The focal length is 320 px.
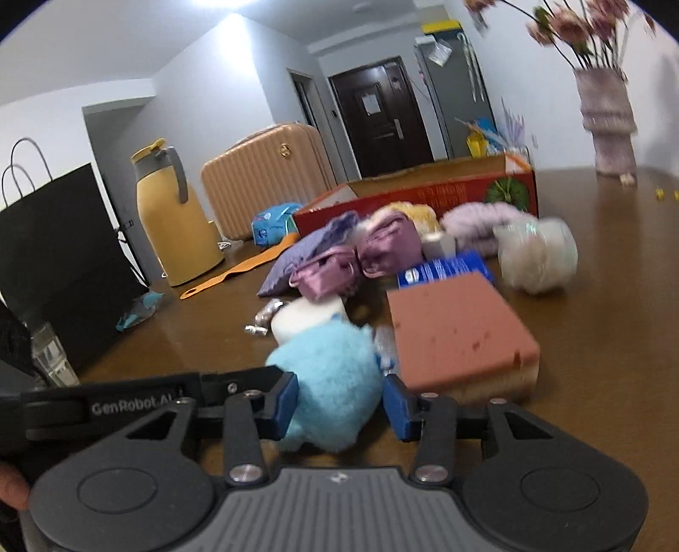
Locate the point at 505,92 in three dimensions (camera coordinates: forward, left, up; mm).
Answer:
(1641, -1178, 1531)

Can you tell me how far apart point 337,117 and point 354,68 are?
0.851 metres

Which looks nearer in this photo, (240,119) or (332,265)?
(332,265)

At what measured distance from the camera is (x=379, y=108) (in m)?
3.959

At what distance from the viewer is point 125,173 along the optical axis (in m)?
3.165

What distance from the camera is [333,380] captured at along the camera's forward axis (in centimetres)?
15.5

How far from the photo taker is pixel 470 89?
222.6 centimetres

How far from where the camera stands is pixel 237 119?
2512mm

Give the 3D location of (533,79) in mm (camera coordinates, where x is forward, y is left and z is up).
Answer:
(1074, -992, 1167)

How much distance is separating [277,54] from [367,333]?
376.8cm

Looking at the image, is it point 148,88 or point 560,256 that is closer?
point 560,256

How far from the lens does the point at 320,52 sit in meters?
3.528

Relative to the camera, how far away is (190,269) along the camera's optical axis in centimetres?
59.2

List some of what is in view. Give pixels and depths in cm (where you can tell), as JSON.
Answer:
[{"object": "blue packet", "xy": [446, 268]}, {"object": "yellow jug", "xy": [174, 221], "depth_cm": 54.7}, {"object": "pale ball", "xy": [539, 255], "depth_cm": 18.5}, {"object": "fluffy light-blue toy", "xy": [327, 370], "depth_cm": 15.9}, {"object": "pink sponge block", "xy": [454, 336], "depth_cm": 15.5}, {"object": "open red box", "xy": [425, 195], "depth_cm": 33.9}]

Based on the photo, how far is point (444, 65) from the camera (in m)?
2.167

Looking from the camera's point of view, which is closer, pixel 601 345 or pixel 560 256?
pixel 601 345

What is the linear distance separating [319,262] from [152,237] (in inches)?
18.99

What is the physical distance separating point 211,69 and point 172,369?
3.299 m
